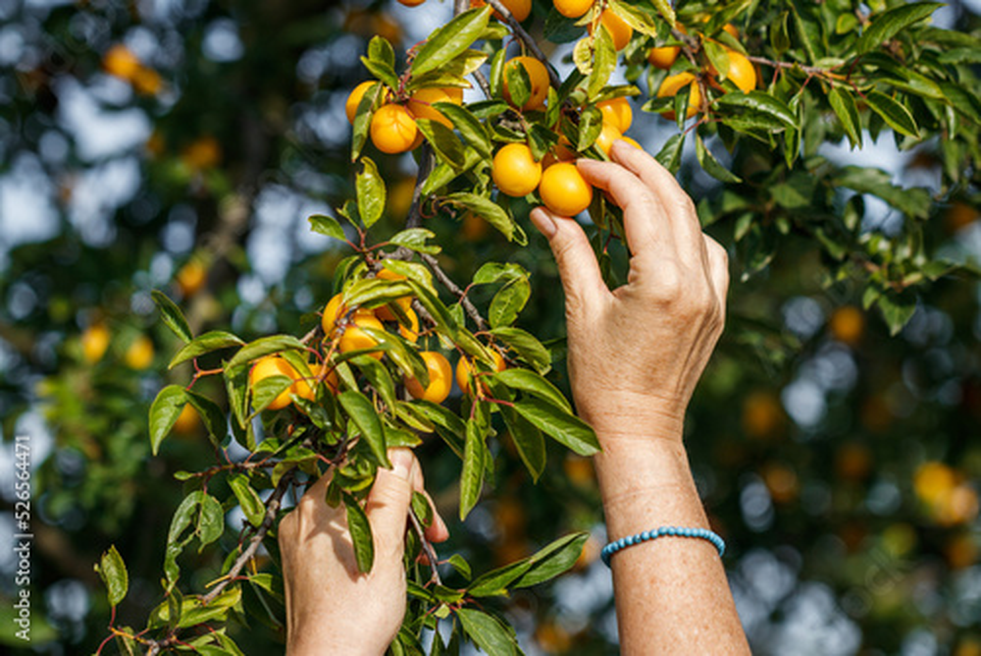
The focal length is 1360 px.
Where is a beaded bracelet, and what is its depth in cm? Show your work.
Location: (660, 535)
Edges: (603, 548), (719, 537)
Span in the image = √((719 − 603)² + (548 − 537)²) = 117 px
Real span ≈ 6.5 cm
Depth = focal length × real span ÷ span in the image = 1360 × 6.5 ÷ 117 = 75.6 cm
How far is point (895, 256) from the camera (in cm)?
102.4
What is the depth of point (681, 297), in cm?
75.9
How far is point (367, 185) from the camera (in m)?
0.762
